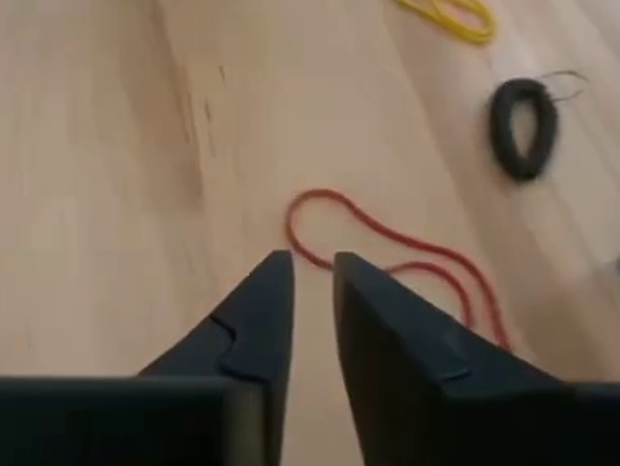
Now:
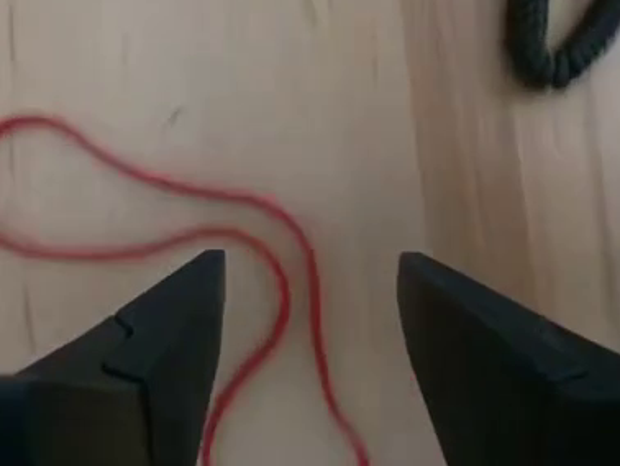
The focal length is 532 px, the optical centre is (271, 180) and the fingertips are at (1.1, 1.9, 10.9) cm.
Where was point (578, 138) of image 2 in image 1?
[552, 206]
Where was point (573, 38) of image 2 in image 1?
[531, 153]
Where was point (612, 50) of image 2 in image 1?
[552, 157]
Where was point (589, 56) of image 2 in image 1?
[542, 160]
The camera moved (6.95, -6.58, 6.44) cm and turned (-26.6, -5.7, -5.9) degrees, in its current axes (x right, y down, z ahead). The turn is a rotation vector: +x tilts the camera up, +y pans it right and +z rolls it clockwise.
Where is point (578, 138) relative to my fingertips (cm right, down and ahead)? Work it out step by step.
In image 1: (552, 206)
Lens distortion: small
With the camera's turn undone = (552, 206) rotated by (26.6, 5.7, 5.9) degrees = (660, -23)
Parallax in y = -23 - 138 = -161 px
Pixels from centre = -23 - 180 = -203 px
Depth = (focal length * move down - pixels from centre * move ahead) / parallax = (532 * (-6.58) - (-203) * 6.44) / (-161) = (-3500.56 - (-1307.32)) / (-161) = -2193.24 / (-161) = 13.6 cm
Right of the camera = (x - centre x) * depth / focal length = (578 - 271) * 13.6 / 532 = 7.8 cm
Down from the camera = (y - centre y) * depth / focal length = (138 - 180) * 13.6 / 532 = -1.1 cm
Offset = (right, down, depth) - fingertips = (7.8, -1.1, 13.6) - (1.1, 1.9, 10.9) = (6.7, -3.0, 2.7) cm
Between the fingers? no
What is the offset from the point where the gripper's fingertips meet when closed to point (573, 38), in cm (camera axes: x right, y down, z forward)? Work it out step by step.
In image 1: (531, 153)
Lens distortion: small
With the camera's turn undone = (531, 153) rotated by (26.6, 5.7, 5.9) degrees = (659, -93)
Parallax in y = -93 - 38 = -131 px
Pixels from centre = -93 - 180 = -273 px
Depth = (focal length * move down - pixels from centre * move ahead) / parallax = (532 * (-6.58) - (-273) * 6.44) / (-131) = (-3500.56 - (-1758.12)) / (-131) = -1742.44 / (-131) = 13.3 cm
Right of the camera = (x - centre x) * depth / focal length = (573 - 271) * 13.3 / 532 = 7.6 cm
Down from the camera = (y - centre y) * depth / focal length = (38 - 180) * 13.3 / 532 = -3.6 cm
Offset = (right, down, depth) - fingertips = (7.6, -3.6, 13.3) - (1.1, 1.9, 10.9) = (6.5, -5.5, 2.4) cm
Between the fingers? no
